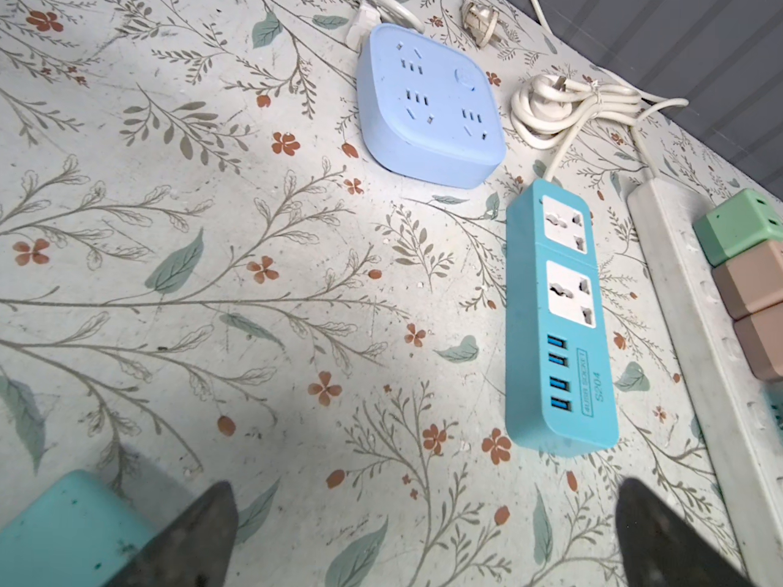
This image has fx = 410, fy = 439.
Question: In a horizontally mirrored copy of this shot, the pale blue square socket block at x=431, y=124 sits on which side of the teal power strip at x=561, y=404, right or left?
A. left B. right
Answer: B. right

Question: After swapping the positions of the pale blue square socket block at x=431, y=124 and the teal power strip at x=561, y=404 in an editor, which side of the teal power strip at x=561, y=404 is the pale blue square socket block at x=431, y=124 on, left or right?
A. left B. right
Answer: B. right

